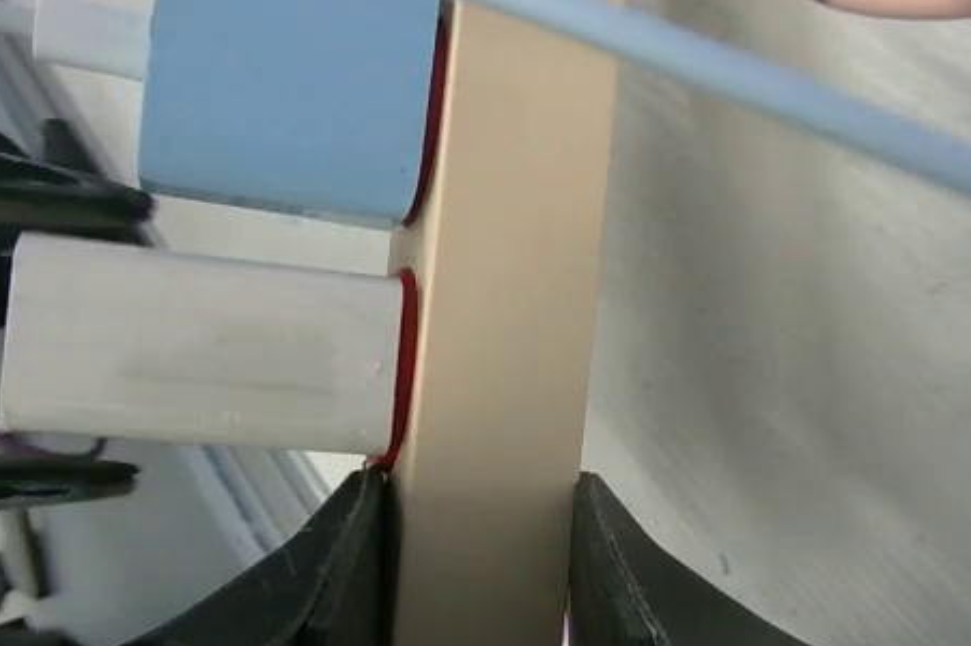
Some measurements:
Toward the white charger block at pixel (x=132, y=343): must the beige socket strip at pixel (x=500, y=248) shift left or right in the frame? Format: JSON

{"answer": "left"}

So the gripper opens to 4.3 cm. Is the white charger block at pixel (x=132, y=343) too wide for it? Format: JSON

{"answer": false}

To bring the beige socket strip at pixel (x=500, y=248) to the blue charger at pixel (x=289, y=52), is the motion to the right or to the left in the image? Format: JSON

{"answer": "left"}

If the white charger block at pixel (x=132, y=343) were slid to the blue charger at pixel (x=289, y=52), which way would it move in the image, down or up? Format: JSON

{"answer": "up"}

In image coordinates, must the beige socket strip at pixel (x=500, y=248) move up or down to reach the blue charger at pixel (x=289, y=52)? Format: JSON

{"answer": "up"}

